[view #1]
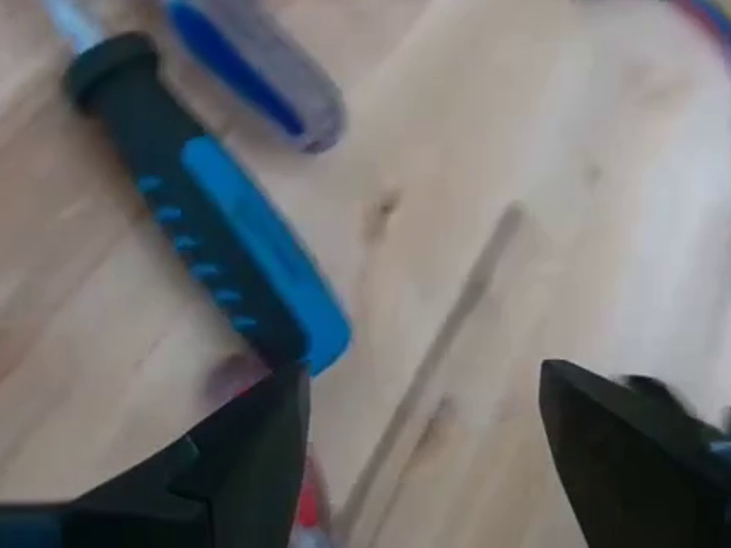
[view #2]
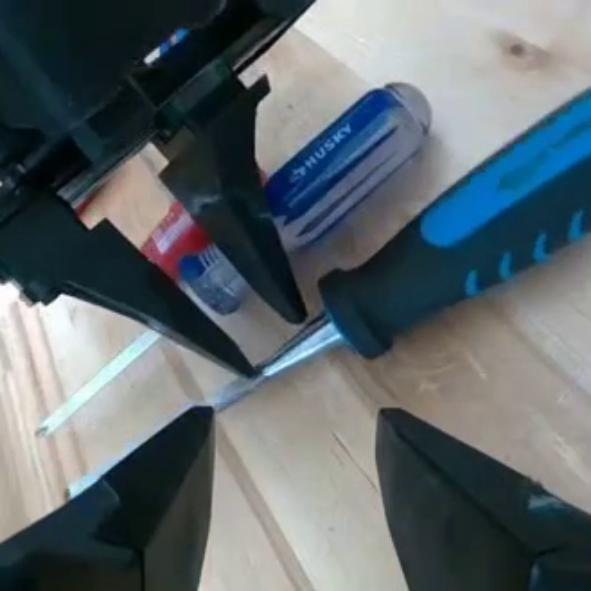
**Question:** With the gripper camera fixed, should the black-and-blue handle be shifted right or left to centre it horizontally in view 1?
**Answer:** right

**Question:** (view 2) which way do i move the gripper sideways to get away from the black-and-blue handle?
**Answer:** left

